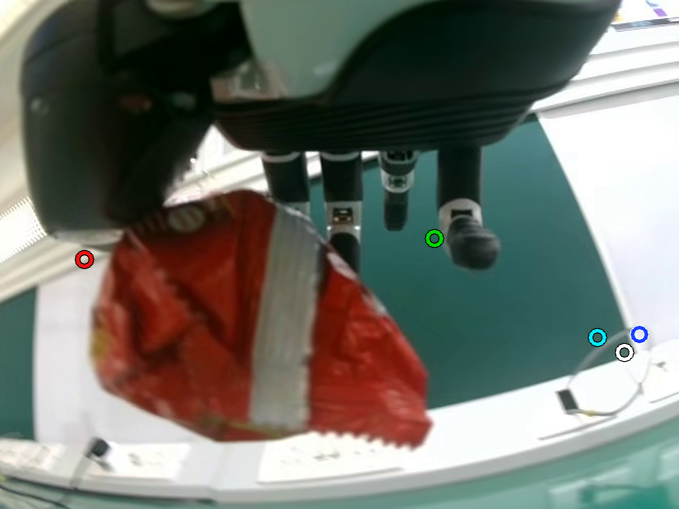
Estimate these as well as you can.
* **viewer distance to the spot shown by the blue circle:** 45.3 cm.
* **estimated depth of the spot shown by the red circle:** 77.2 cm.
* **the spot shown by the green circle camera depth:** 57.5 cm.
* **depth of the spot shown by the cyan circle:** 46.9 cm.
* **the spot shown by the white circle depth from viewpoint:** 45.2 cm.
